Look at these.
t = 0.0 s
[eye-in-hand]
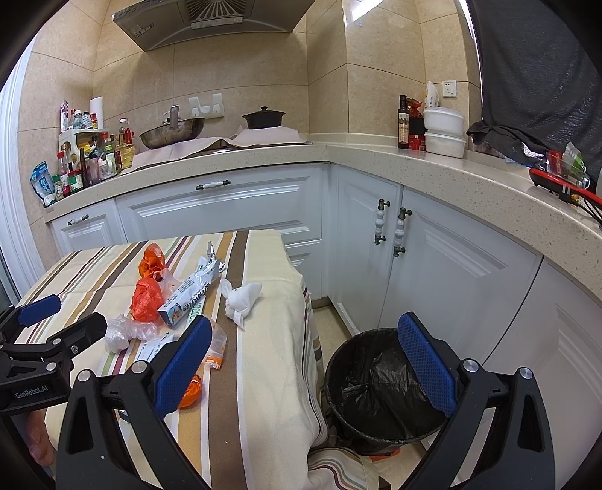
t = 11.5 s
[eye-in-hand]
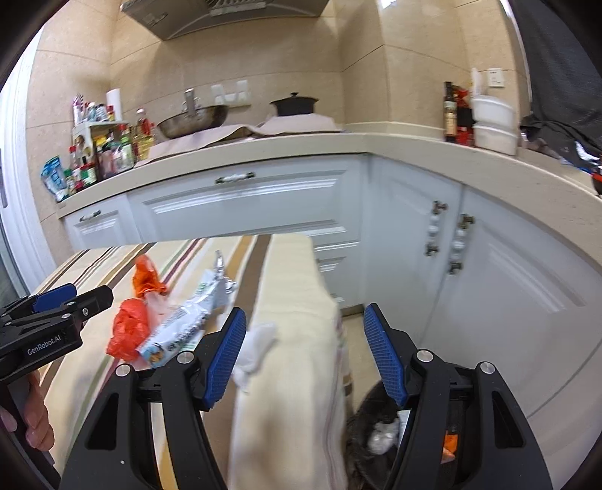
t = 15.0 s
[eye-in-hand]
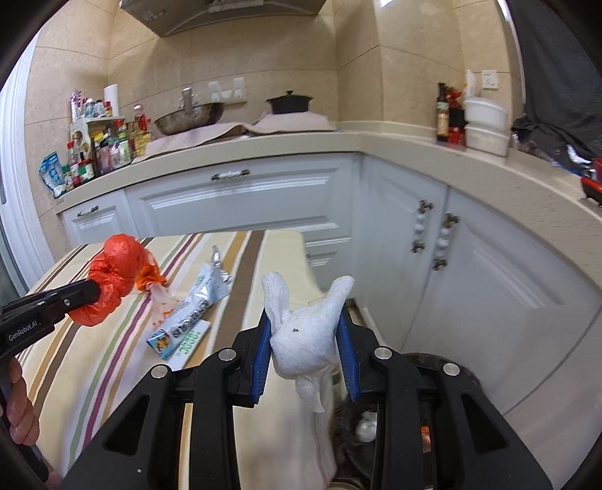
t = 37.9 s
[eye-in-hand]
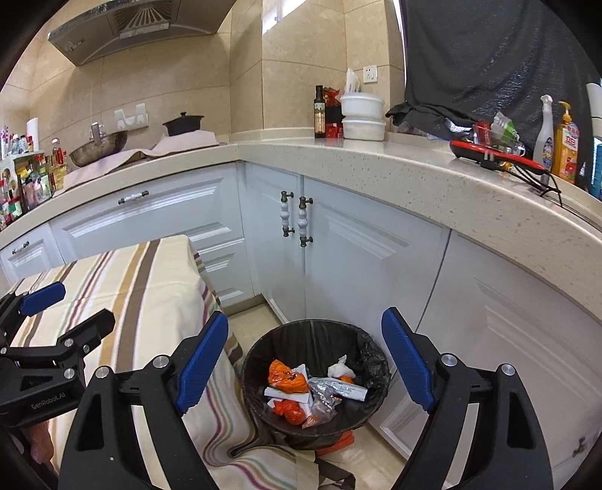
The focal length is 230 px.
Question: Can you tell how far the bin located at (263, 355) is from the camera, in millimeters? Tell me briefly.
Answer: Estimated at 452 mm.

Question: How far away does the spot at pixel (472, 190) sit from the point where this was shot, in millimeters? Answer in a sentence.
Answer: The camera is 176 mm from the spot at pixel (472, 190).

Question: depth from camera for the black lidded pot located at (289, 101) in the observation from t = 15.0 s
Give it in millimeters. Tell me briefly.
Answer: Roughly 776 mm.

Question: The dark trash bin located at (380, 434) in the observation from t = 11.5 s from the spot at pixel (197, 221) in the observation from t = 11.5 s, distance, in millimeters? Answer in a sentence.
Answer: My estimate is 744 mm.

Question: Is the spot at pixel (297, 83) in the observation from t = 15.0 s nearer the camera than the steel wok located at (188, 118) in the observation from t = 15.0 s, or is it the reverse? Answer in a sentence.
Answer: It's the steel wok located at (188, 118) in the observation from t = 15.0 s.

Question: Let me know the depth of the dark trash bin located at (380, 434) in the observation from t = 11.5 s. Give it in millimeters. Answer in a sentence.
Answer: Its depth is about 313 mm.

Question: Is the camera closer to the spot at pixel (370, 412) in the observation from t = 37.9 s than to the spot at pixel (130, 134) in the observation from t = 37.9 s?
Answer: Yes

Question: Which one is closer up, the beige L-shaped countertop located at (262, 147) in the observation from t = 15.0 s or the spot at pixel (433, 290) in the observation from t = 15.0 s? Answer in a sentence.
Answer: The nearer one is the spot at pixel (433, 290) in the observation from t = 15.0 s.

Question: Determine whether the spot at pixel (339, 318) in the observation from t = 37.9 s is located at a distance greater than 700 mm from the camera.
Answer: No

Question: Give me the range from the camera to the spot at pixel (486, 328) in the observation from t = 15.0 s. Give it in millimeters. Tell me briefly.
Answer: Somewhere near 286 mm.

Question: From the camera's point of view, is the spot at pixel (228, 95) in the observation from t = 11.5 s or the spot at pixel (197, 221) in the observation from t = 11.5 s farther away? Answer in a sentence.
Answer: The spot at pixel (228, 95) in the observation from t = 11.5 s, it's more distant.

